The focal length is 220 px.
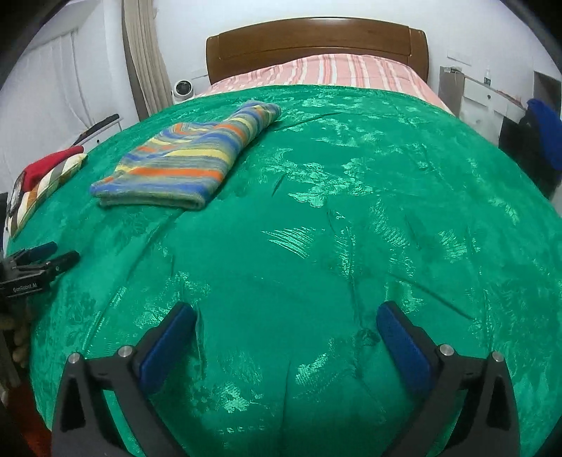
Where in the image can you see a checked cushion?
(46, 190)

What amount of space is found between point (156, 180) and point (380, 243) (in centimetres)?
22.1

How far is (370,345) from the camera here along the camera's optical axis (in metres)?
0.091

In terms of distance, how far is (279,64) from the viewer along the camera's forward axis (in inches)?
47.41

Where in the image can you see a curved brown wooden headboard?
(316, 42)

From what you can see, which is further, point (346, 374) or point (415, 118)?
point (415, 118)

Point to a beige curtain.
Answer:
(144, 59)

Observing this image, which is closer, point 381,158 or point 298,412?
point 298,412

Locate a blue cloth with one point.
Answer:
(544, 129)

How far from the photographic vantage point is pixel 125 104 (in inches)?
54.54

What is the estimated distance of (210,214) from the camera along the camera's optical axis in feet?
0.557

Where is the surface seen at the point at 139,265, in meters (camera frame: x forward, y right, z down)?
(0.136, -0.109, 0.019)

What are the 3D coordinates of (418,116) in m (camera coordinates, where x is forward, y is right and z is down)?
(0.385, 0.332, -0.306)

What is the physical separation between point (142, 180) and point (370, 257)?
0.242 m

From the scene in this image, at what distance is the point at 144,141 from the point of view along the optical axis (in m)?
0.433

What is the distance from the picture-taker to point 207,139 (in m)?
0.222

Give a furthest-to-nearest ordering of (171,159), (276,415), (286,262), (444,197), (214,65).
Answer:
(214,65), (171,159), (444,197), (286,262), (276,415)

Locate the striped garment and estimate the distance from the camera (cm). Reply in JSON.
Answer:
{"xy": [189, 158], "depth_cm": 20.8}

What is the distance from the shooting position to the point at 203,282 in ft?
0.405

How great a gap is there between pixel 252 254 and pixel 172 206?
0.339 ft

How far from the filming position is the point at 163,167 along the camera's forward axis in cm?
20.6

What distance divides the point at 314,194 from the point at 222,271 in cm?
9.8
